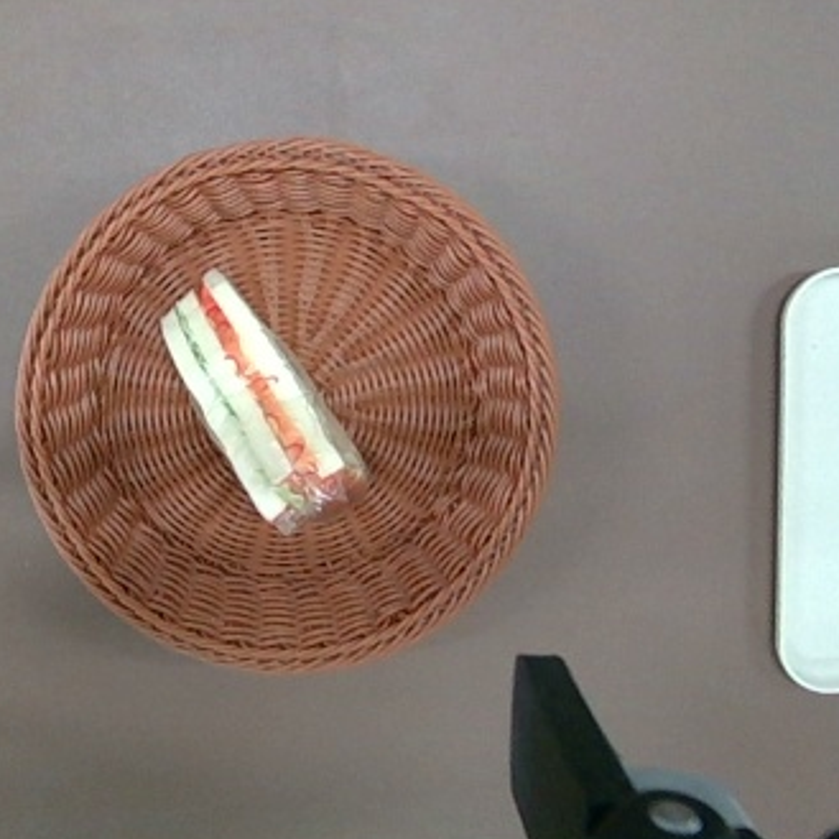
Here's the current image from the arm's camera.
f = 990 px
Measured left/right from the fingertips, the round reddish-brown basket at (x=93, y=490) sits 0.105m to the left.
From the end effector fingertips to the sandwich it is 0.334m.
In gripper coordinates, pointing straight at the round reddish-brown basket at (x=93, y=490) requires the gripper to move down.
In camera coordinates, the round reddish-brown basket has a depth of 0.565m.
